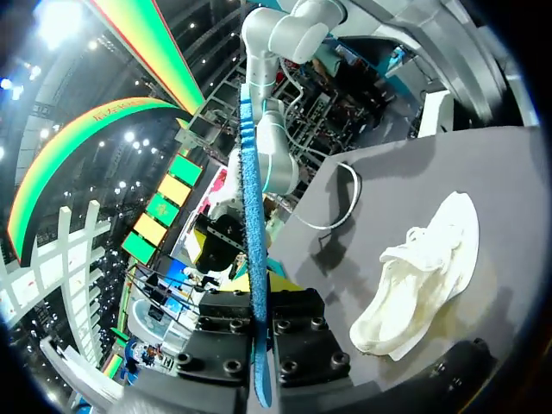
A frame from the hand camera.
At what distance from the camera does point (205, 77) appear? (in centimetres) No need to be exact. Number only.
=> 484
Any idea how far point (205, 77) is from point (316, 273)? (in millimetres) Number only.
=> 6777
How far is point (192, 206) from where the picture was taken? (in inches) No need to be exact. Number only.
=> 261
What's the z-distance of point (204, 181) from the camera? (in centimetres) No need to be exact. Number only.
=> 667
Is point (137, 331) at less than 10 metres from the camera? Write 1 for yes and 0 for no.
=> 1
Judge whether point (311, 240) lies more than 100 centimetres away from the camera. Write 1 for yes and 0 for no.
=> 0
